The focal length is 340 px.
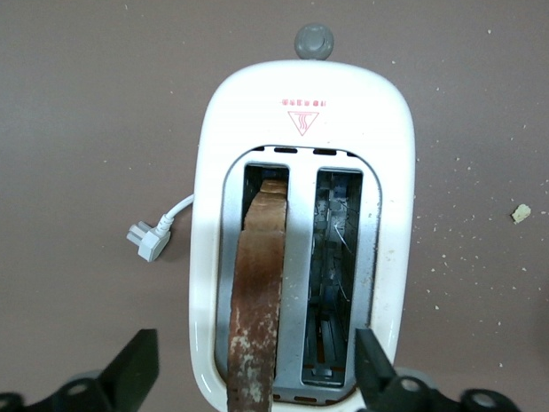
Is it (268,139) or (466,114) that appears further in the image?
(466,114)

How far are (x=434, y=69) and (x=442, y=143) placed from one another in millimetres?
72

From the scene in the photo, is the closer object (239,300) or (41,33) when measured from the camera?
(239,300)

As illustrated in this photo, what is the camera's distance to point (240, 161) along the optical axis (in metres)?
0.197

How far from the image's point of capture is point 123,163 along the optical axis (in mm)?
367

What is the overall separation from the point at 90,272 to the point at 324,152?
1.027 ft

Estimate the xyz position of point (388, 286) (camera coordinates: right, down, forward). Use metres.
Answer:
(0.064, 0.045, 0.193)

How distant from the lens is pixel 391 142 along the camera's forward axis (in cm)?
18.8

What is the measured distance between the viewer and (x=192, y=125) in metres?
0.357

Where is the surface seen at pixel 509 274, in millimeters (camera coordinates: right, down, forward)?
(238, 70, 342)

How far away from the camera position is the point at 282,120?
0.190 meters

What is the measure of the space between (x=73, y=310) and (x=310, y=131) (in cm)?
35.2

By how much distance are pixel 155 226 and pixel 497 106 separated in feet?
1.188

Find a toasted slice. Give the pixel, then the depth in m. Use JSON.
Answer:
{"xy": [258, 292], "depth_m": 0.128}

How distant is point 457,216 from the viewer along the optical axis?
0.342 meters

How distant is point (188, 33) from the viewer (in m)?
0.351

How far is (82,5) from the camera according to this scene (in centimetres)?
35.8

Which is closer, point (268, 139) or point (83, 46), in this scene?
point (268, 139)
